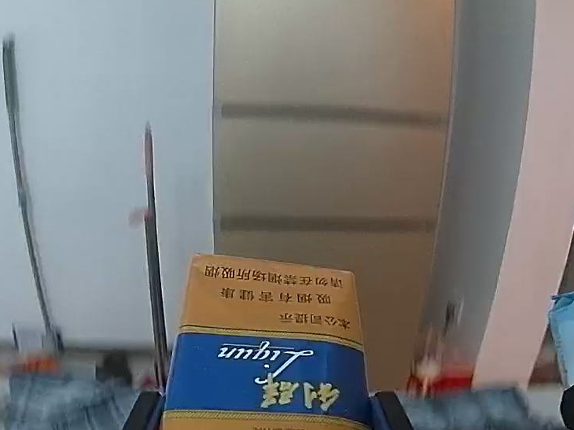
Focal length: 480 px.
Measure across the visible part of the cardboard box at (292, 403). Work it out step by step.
Actual size ≈ 4.8 cm
Edges: (166, 399), (369, 406)
Apparent size = sqrt((369 - 166)^2 + (406 - 399)^2) = 203 px
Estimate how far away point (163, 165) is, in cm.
150.1
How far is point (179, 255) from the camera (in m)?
1.632
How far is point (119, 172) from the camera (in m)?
1.502
